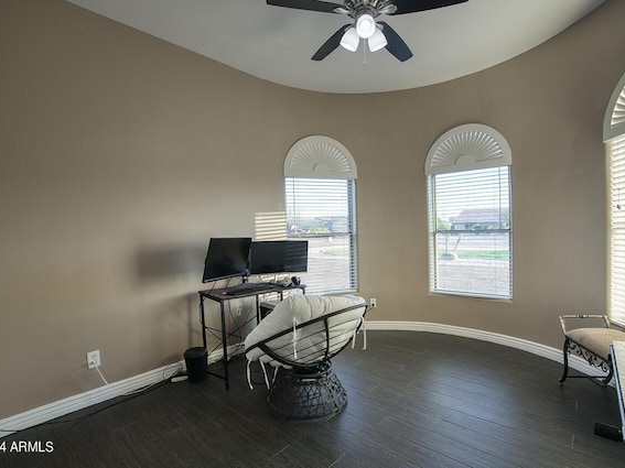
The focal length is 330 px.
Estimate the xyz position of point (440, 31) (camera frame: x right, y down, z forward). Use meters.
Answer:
(1.16, -1.84, 2.95)

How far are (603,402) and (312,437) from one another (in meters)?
2.22

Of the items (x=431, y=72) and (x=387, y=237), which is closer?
(x=431, y=72)

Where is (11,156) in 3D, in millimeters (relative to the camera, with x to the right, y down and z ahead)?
(-2133, -549, 2460)

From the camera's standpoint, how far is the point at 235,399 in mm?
2771

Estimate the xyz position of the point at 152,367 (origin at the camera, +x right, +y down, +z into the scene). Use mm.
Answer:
(-1470, 1233, 3137)

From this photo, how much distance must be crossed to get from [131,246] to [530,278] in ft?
13.1

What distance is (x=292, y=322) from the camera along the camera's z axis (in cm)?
220

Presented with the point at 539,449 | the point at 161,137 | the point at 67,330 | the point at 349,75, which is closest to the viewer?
the point at 539,449

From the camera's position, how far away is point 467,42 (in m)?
3.13

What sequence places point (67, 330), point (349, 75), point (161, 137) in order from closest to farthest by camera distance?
point (67, 330), point (161, 137), point (349, 75)

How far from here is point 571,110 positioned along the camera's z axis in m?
3.01

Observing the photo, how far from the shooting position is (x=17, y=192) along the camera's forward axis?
2481 mm

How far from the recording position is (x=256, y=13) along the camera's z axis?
276 centimetres

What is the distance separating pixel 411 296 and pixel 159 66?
3866mm

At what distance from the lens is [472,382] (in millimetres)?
2849

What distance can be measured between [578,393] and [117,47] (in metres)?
4.83

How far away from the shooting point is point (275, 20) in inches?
112

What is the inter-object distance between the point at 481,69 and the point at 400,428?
3.77 metres

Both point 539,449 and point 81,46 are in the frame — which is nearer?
point 539,449

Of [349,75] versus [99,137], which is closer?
[99,137]

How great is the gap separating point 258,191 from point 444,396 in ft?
9.22

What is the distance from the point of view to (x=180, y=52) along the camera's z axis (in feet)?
11.0
